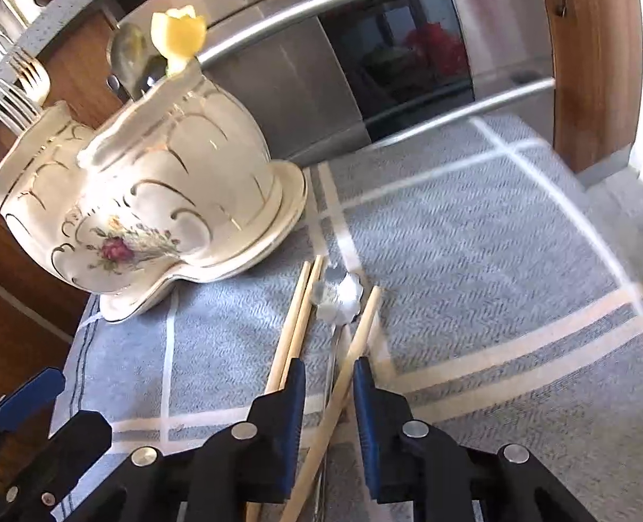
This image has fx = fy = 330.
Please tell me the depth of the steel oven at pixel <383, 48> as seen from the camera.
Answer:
35.6 centimeters
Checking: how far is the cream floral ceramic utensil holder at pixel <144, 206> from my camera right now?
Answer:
13.4 centimeters
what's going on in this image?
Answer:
Black gripper jaws are positioned around wooden chopsticks and a silver flower-tipped utensil on a grey plaid cloth, with a floral ceramic utensil holder beside them and a steel oven behind.
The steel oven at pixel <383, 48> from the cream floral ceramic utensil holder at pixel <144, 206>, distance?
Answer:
37.3 centimeters
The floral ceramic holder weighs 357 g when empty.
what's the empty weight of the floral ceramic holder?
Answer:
357 g
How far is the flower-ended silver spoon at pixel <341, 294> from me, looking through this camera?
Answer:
15.0 centimeters
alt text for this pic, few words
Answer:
Gripper over chopsticks on plaid cloth
